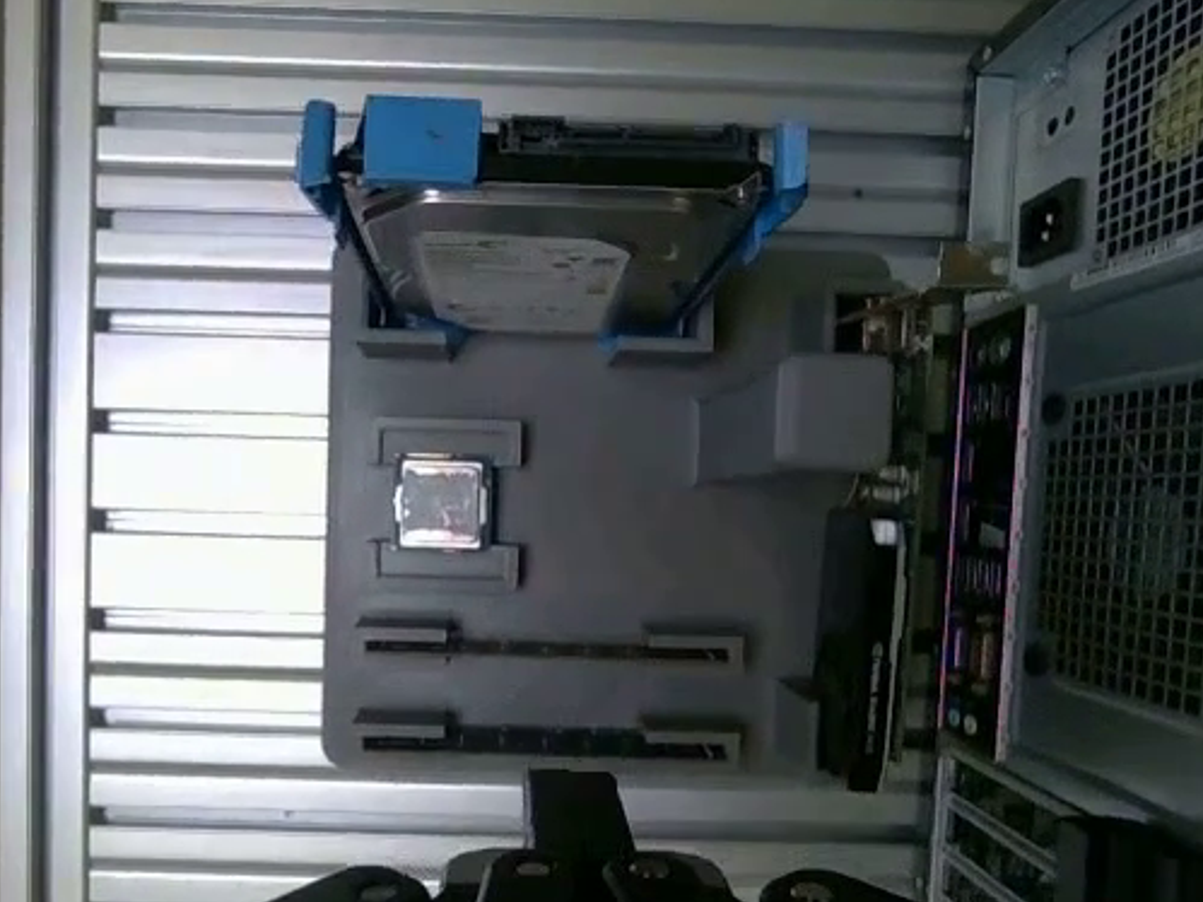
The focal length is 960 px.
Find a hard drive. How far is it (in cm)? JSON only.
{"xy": [531, 223], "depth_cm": 23.6}
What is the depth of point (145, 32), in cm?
36.6
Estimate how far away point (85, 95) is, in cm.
36.7
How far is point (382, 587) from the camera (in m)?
0.365
